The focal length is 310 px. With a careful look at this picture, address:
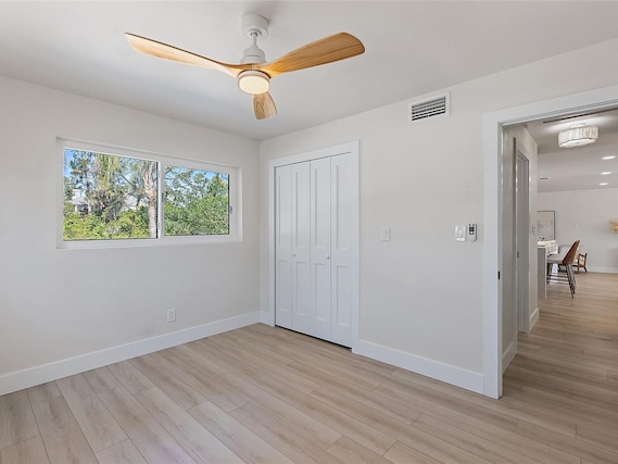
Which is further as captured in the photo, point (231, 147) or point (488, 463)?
point (231, 147)

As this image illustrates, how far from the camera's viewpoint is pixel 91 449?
1.78 m

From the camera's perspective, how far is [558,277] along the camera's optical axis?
7658 millimetres

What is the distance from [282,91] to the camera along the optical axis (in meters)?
2.59

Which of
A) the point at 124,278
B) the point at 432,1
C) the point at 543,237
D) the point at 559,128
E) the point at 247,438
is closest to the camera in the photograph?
the point at 432,1

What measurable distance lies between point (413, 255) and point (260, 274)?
2.14 metres

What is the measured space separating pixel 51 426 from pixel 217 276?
1941 millimetres

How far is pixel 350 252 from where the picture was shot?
3248mm

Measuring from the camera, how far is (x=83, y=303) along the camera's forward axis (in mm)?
2716

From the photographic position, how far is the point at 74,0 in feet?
5.07

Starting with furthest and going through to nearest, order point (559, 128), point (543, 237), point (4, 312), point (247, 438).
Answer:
point (543, 237), point (559, 128), point (4, 312), point (247, 438)

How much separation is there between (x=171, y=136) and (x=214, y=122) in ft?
1.56

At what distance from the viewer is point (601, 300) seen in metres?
5.33

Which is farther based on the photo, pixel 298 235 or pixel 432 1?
pixel 298 235

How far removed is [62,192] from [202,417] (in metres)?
2.19

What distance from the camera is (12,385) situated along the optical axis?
7.79 ft

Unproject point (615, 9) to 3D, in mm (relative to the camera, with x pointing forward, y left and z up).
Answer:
(1618, -1581, 1149)

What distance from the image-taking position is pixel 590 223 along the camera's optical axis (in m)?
8.89

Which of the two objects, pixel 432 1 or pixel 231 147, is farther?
pixel 231 147

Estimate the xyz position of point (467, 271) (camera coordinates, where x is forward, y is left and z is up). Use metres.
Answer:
(2.47, -1.25, -0.31)

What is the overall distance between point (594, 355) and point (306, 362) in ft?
9.22

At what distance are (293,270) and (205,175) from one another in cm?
155

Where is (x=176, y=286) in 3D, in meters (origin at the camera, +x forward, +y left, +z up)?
(3.34, 1.42, -0.58)
